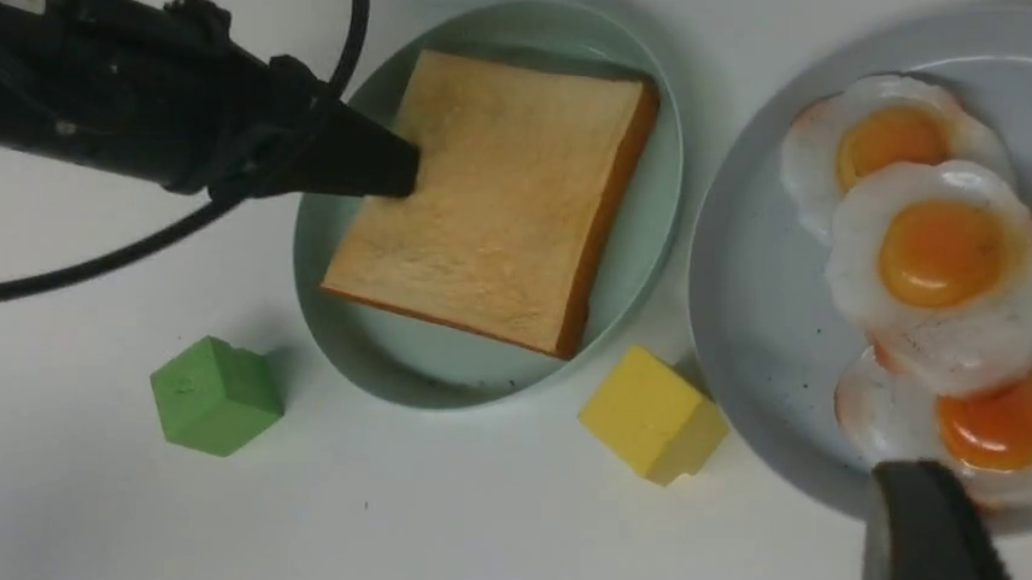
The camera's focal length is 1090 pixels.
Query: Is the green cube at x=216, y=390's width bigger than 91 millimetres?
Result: no
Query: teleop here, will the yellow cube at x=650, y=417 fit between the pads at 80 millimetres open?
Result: yes
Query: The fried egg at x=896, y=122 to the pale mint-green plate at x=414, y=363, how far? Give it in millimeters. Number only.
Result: 218
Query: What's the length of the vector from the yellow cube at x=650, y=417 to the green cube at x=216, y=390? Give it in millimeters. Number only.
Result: 199
